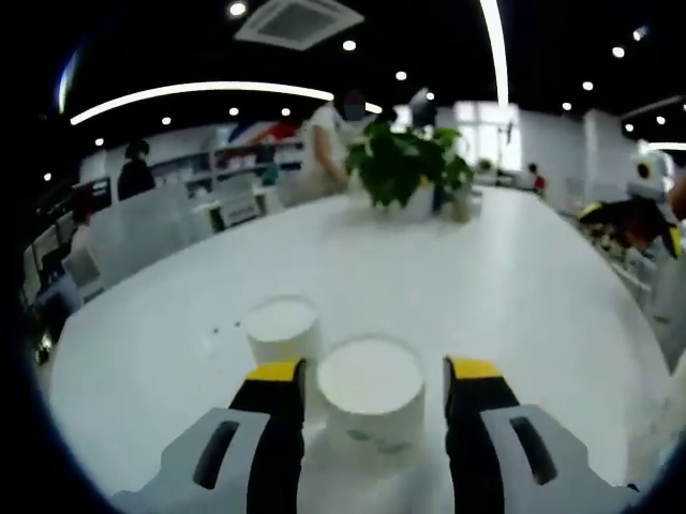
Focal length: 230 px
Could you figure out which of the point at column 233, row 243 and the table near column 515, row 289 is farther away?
The point at column 233, row 243, by depth.
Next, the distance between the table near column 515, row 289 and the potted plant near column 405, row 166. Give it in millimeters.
Straight line: 393mm.
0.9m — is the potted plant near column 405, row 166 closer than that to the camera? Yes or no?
Yes.
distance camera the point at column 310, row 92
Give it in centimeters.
About 334.7cm from the camera.
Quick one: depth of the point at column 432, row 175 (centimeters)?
Approximately 57.7cm.
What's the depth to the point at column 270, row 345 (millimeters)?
Close to 120mm.
